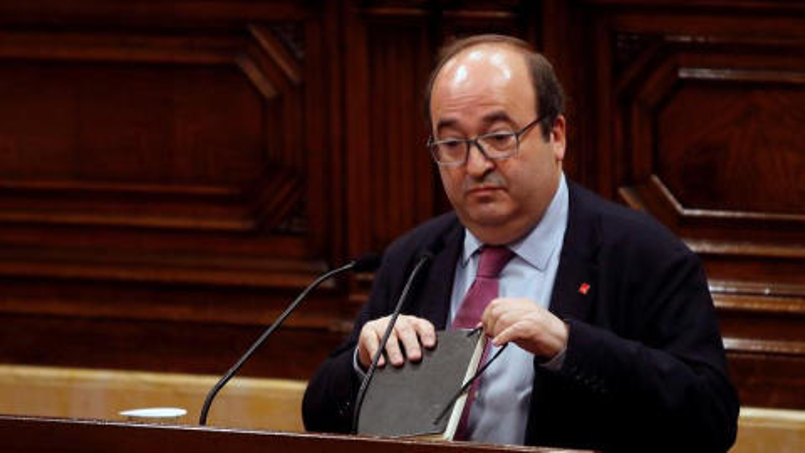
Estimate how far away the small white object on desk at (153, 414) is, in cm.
590.6
